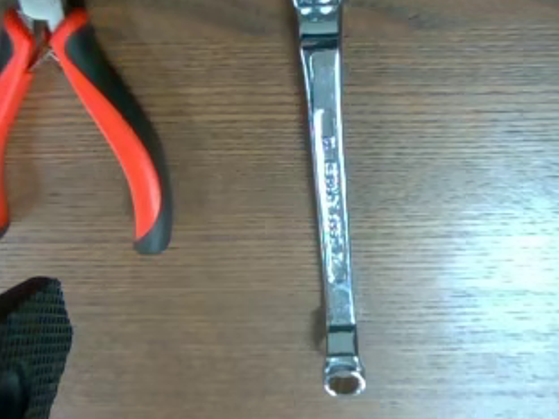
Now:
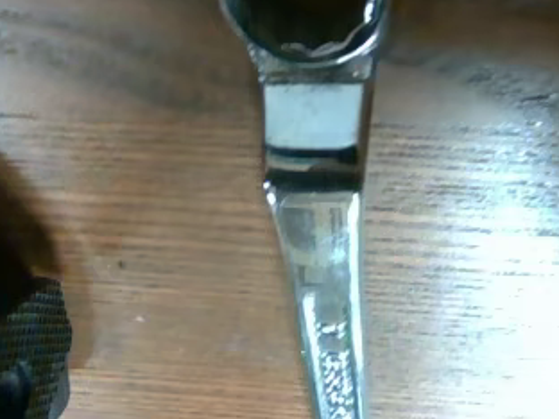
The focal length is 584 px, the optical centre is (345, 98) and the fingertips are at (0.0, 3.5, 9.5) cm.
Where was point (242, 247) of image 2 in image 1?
[279, 116]
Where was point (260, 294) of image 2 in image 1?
[287, 149]
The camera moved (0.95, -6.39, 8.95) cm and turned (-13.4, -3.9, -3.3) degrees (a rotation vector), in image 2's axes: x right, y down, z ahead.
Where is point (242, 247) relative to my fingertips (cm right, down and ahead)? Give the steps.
Match in image 1: (279, 116)
Lens distortion: small
Without the rotation = (279, 116) rotated by (13.4, 3.9, 3.3) degrees = (321, -25)
Disparity in y = -25 - 247 = -272 px
Pixels from centre = -25 - 98 = -123 px
Depth = (focal length · move down - pixels from centre · move ahead) / disparity = (584 · (-6.39) - (-123) · 8.95) / (-272) = (-3731.76 - (-1100.85)) / (-272) = -2630.91 / (-272) = 9.7 cm
Right of the camera = (x - centre x) · depth / focal length = (242 - 345) · 9.7 / 584 = -1.7 cm
Down from the camera = (y - centre y) · depth / focal length = (247 - 98) · 9.7 / 584 = 2.5 cm
Offset = (right, down, depth) - fingertips = (-1.7, 2.5, 9.7) - (0.0, 3.5, 9.5) = (-1.7, -1.0, 0.2) cm
Between the fingers? maybe
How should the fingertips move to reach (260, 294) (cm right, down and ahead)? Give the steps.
Match in image 1: (287, 149)
Lens distortion: small
Without the rotation = (287, 149) rotated by (13.4, 3.9, 3.3) degrees = (328, 9)
Disparity in y = 9 - 294 = -285 px
Pixels from centre = 9 - 98 = -89 px
Depth = (focal length · move down - pixels from centre · move ahead) / disparity = (584 · (-6.39) - (-89) · 8.95) / (-285) = (-3731.76 - (-796.55)) / (-285) = -2935.21 / (-285) = 10.3 cm
Right of the camera = (x - centre x) · depth / focal length = (260 - 345) · 10.3 / 584 = -1.5 cm
Down from the camera = (y - centre y) · depth / focal length = (294 - 98) · 10.3 / 584 = 3.5 cm
Offset = (right, down, depth) - fingertips = (-1.5, 3.5, 10.3) - (0.0, 3.5, 9.5) = (-1.5, 0.0, 0.8) cm
Between the fingers? maybe
